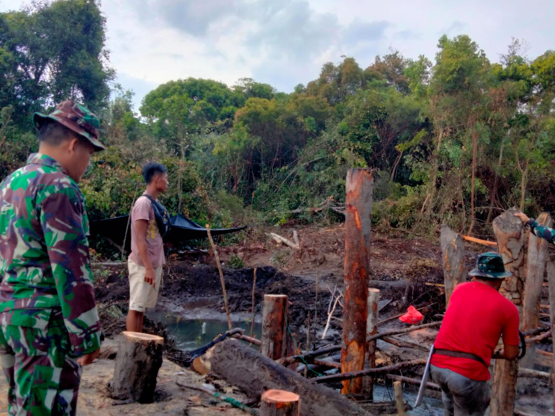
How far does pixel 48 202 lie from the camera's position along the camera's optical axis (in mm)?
2115

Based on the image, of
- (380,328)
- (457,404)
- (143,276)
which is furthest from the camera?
(380,328)

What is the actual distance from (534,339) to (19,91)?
17126 millimetres

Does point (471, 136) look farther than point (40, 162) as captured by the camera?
Yes

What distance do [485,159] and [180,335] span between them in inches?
449

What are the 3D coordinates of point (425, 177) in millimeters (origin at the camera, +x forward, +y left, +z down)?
(16370, -5113, -1036)

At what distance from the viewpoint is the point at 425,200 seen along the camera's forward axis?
51.8ft

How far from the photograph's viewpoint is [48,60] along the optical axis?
671 inches

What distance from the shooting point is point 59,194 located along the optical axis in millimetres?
2132

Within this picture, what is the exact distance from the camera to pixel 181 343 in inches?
323

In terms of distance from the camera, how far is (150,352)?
4050mm

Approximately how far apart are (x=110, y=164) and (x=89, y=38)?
235 inches

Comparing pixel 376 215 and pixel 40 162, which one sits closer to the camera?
pixel 40 162

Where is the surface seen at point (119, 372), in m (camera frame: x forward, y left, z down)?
(4.14, 1.32, 1.38)

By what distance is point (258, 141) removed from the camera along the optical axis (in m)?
21.2

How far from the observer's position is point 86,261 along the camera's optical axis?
2.19 m

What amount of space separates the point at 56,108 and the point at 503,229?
3.81m

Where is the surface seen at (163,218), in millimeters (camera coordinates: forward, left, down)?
(4715, 1089, 106)

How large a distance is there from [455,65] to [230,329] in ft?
38.8

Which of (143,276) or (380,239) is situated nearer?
(143,276)

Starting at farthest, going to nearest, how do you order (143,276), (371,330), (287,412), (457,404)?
(371,330) > (143,276) > (457,404) > (287,412)

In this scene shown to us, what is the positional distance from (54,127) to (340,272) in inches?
413

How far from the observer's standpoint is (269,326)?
465 cm
